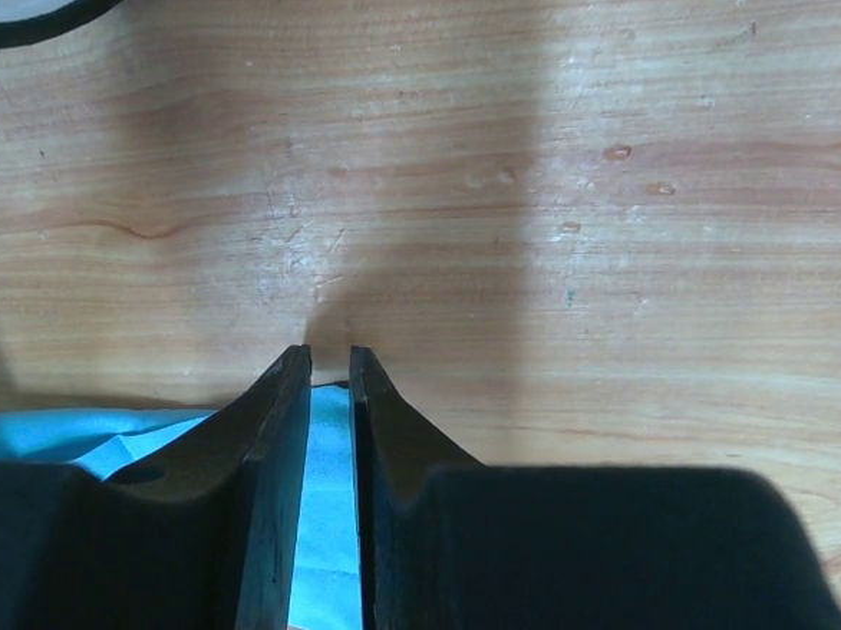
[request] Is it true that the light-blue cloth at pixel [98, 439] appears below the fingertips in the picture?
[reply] Yes.
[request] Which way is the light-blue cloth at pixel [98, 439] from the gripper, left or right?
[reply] Left.
